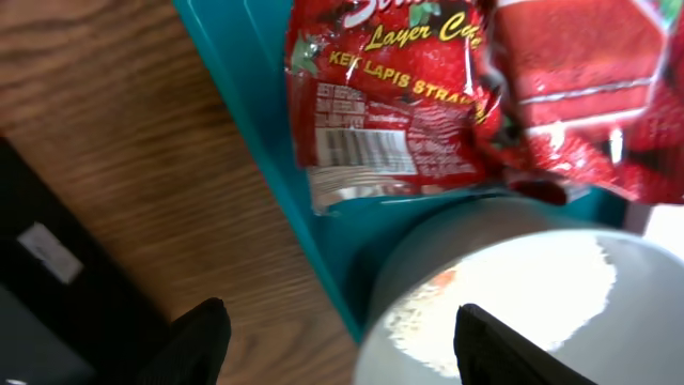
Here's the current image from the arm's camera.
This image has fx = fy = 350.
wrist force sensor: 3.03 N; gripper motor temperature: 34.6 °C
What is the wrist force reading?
The wrist force sensor reads 3.03 N.

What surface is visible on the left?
A brown surface with a wood grain is visible on the left.

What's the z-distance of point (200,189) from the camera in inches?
roughly 5.5 in

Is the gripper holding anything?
No, nothing is clearly held, though one dark finger is over the rim of the round grey container.

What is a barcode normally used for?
Scanning to identify a product

